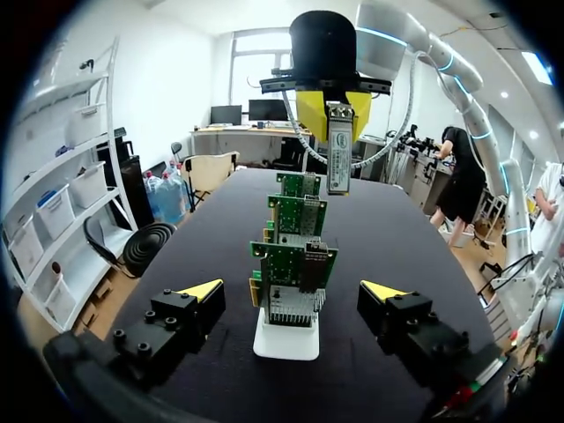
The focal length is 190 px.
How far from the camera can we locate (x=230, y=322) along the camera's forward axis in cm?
20.9

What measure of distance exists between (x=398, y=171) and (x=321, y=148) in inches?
46.73

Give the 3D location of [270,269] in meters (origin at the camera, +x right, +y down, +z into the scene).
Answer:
(-0.016, 0.043, 0.143)

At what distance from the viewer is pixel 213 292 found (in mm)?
95

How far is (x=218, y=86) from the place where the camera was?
8.552 feet

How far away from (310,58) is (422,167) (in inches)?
81.76

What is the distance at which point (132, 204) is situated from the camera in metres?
1.218

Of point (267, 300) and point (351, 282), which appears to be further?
point (351, 282)

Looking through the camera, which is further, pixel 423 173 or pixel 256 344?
pixel 423 173

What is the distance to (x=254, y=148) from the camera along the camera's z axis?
2.939 metres

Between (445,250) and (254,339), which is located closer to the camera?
(254,339)

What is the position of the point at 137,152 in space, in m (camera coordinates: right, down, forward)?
(-1.749, -0.724, 1.476)

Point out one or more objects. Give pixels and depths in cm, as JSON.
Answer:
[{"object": "small silver module", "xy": [339, 150], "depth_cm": 10.3}]

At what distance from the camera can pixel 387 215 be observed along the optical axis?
48.5 cm

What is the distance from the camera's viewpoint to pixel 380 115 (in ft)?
7.929

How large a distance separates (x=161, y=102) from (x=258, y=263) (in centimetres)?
256.8

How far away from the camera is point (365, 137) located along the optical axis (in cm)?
239.1

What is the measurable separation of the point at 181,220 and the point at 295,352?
6.138ft
